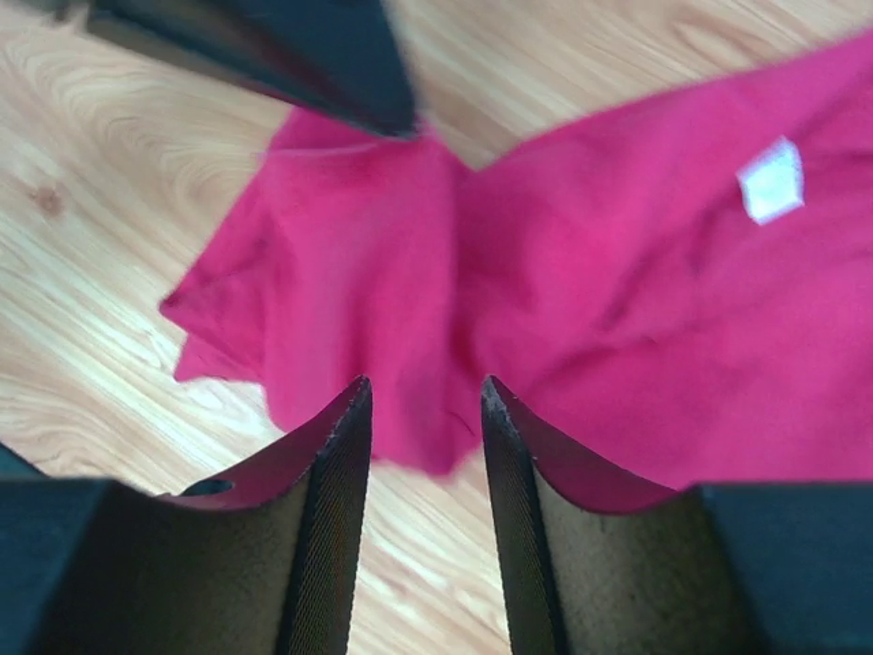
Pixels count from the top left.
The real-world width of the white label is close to twenty-nine millimetres.
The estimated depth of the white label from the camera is two hundred twenty-four millimetres.
